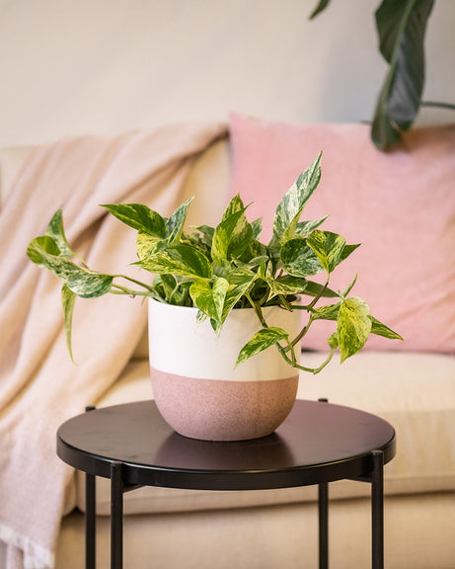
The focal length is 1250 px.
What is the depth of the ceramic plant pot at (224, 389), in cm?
130.7
